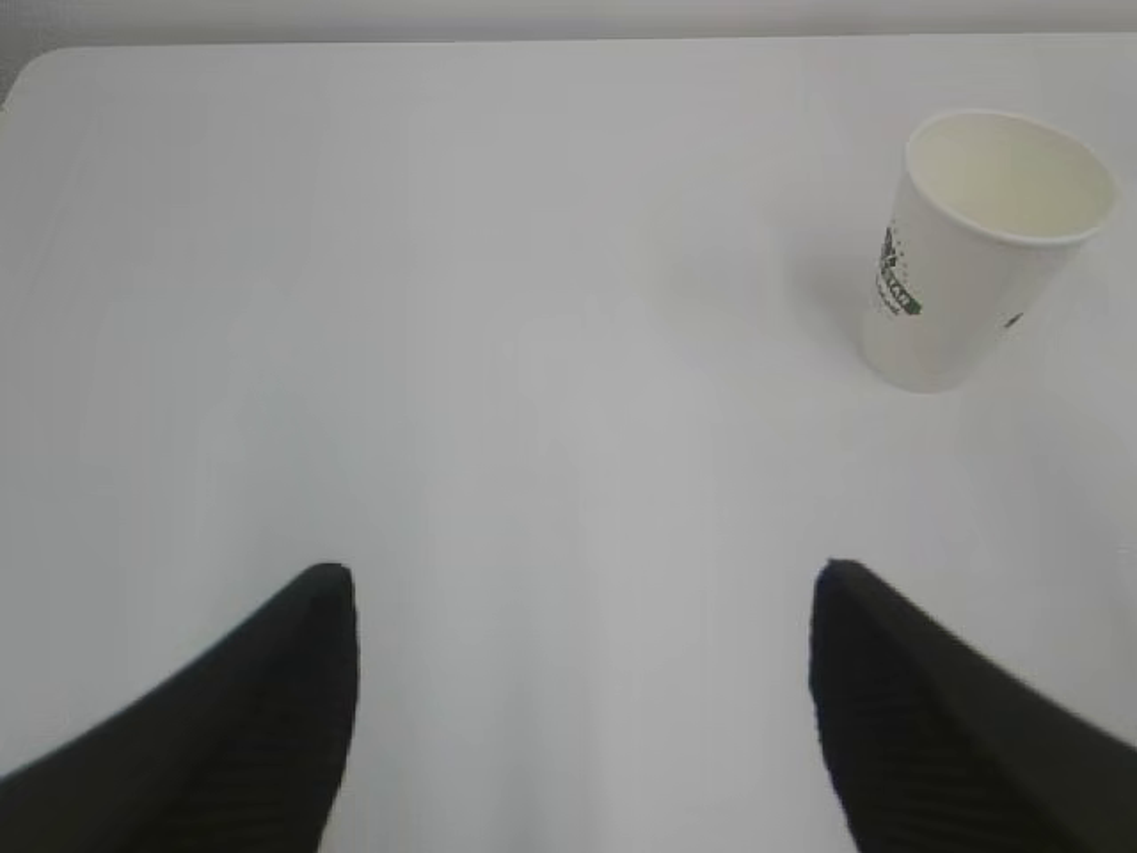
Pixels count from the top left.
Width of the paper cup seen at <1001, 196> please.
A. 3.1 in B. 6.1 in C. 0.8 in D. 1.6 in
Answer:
A. 3.1 in
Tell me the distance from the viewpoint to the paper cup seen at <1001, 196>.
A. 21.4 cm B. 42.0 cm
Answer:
B. 42.0 cm
